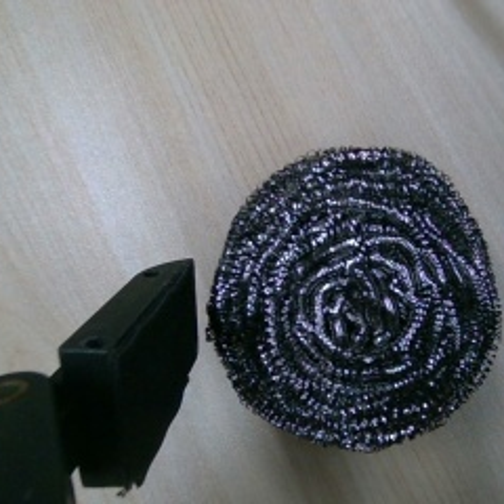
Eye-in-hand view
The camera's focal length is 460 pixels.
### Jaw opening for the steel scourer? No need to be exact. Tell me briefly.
A grasp on the steel scourer requires a jaw opening of about 6 cm.

